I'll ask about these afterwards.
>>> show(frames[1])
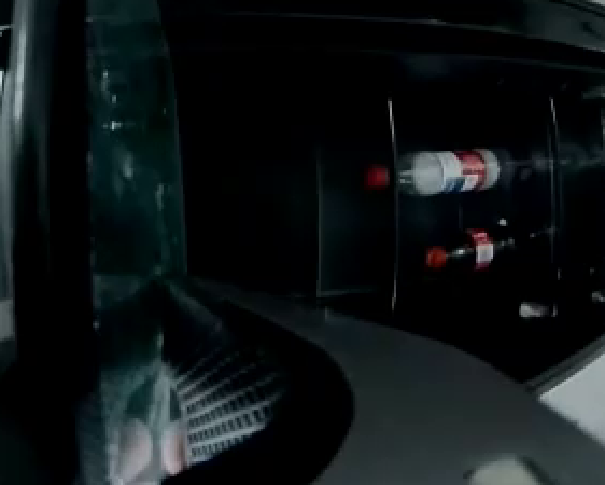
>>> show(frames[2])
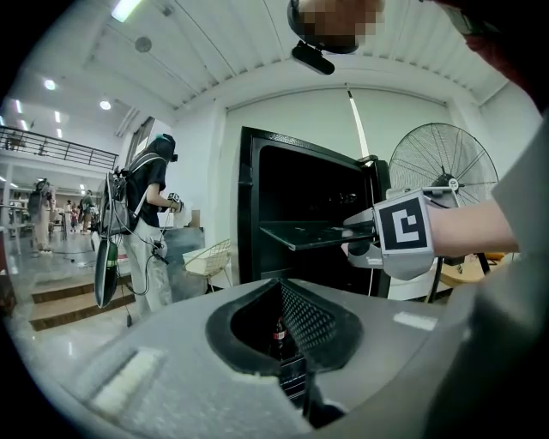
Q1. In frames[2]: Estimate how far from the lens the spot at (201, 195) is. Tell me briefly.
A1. Approximately 137.7cm.

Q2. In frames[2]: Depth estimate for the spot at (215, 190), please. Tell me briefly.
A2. 149.1cm, roughly.

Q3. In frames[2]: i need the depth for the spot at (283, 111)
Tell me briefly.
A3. It's 133.9cm away.

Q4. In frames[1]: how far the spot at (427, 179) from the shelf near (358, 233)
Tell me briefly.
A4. Roughly 14.0cm.

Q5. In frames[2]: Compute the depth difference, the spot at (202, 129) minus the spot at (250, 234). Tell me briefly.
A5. The gap is 125.5cm.

